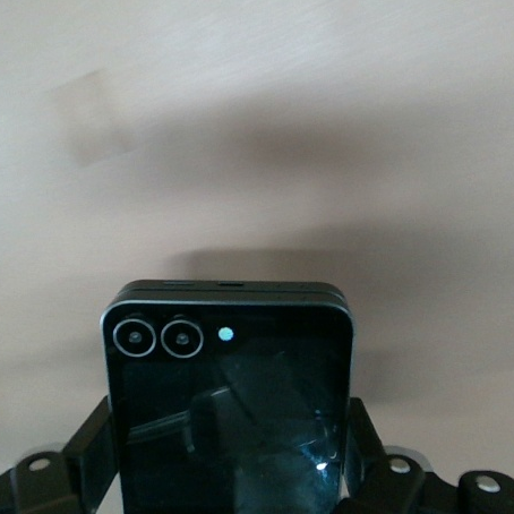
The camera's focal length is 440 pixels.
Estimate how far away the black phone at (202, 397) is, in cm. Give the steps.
True size ≈ 7.1 cm
Endpoints: (110, 397), (348, 397)
Size in the image = 348 - 110 = 238 px
Depth = focal length * true size / size in the image = 440 * 7.1 / 238 = 13.1 cm
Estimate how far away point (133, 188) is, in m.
0.167
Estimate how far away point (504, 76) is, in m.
0.145
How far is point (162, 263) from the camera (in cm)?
17.6
